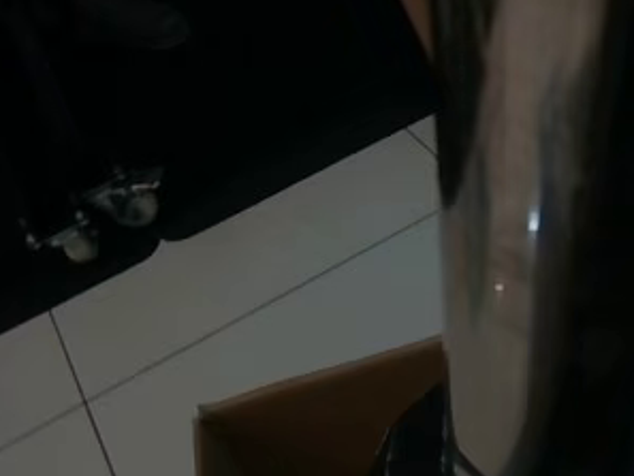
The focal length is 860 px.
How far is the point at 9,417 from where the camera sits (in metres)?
0.959

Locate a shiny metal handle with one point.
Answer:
(630,203)

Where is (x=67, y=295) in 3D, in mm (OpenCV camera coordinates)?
(-295, 71, 1077)

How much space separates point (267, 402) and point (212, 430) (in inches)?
1.93

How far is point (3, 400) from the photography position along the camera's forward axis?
98.0 centimetres

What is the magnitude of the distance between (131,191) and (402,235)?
34.8 cm

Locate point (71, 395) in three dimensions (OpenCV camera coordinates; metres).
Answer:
(-0.261, 0.172, 0.956)

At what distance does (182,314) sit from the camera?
999 mm

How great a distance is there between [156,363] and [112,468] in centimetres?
12.9

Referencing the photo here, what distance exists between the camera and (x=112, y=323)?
102.3cm

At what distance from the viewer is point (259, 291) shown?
3.251 feet

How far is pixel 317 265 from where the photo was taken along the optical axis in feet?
3.262

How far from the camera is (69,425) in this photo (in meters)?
0.926

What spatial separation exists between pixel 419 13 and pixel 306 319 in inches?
14.88

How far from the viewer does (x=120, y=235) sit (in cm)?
112.5
